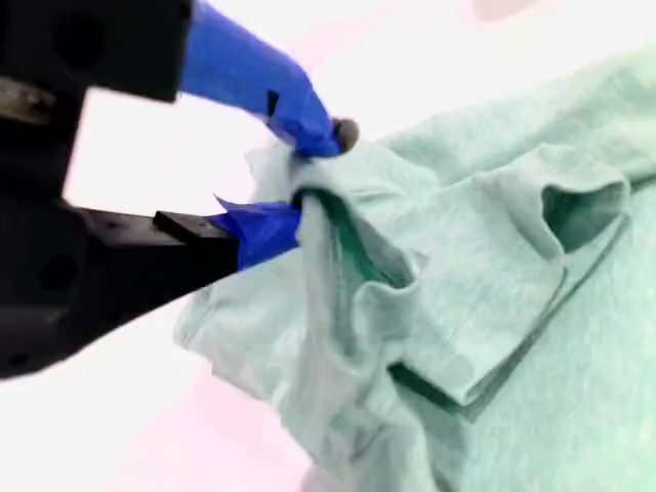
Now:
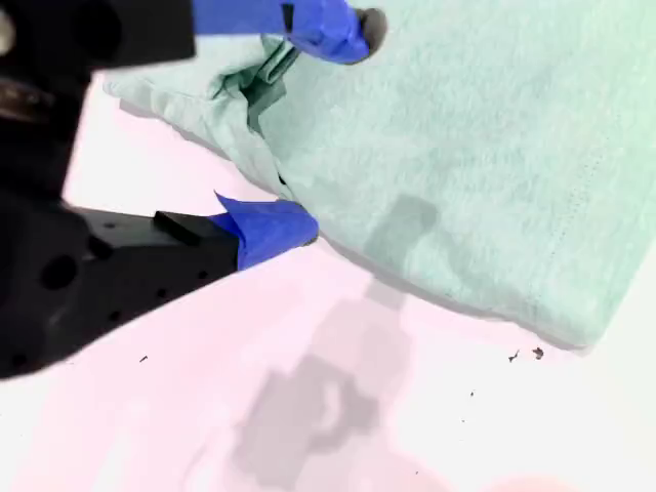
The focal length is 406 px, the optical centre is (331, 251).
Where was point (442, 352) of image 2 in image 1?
out of view
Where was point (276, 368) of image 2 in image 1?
out of view
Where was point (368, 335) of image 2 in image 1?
out of view
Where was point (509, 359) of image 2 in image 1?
out of view
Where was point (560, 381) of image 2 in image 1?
out of view
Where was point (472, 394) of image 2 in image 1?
out of view
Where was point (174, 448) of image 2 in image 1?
out of view
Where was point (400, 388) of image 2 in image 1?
out of view
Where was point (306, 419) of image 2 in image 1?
out of view
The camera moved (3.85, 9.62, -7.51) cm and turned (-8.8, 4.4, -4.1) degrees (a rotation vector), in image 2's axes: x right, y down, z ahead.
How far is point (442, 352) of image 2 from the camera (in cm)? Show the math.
Same point in image 1: out of view, so can't triangulate
Depth ≈ 10.8 cm
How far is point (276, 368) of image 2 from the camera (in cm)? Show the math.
Same point in image 1: out of view, so can't triangulate
Depth ≈ 13.9 cm
